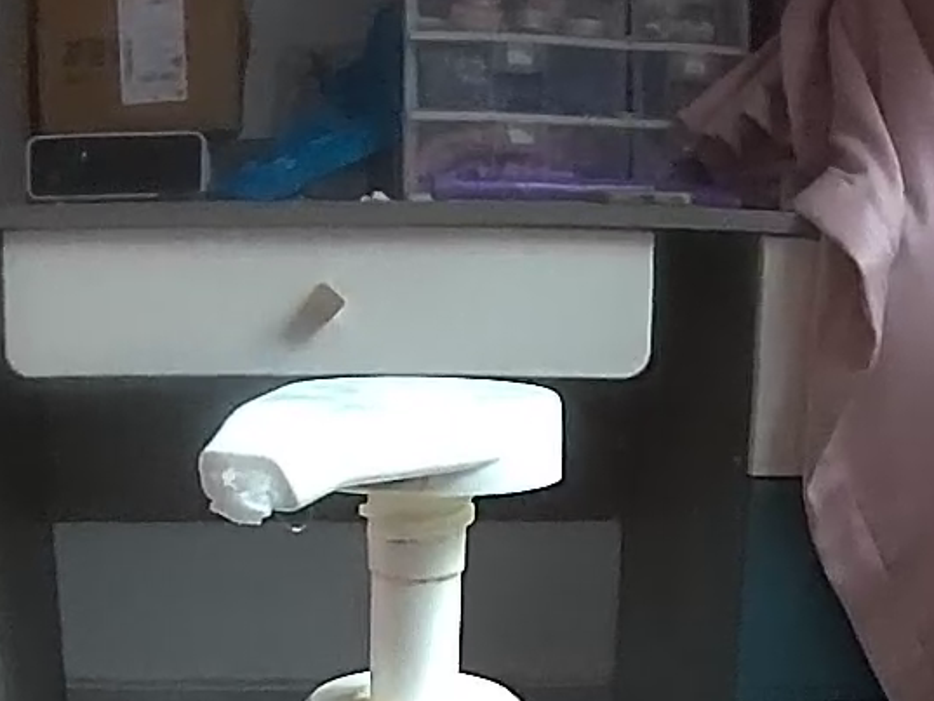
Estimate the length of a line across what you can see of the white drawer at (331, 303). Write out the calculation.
Physical span: about 55.3 cm
Endpoints: (4, 302), (651, 304)
Span in pixels = sqrt((651 - 4)^2 + (304 - 302)^2) = 647 px
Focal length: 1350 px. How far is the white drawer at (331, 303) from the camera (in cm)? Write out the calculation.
Depth = focal length * physical span / span in pixels = 1350 * 55.3 / 647 = 115.4 cm
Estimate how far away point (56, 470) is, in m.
1.65
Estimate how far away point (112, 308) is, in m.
1.12
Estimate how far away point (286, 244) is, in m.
1.11
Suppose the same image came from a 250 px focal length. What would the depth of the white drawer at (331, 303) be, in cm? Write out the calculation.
Depth = focal length * physical span / span in pixels = 250 * 55.3 / 647 = 21.4 cm
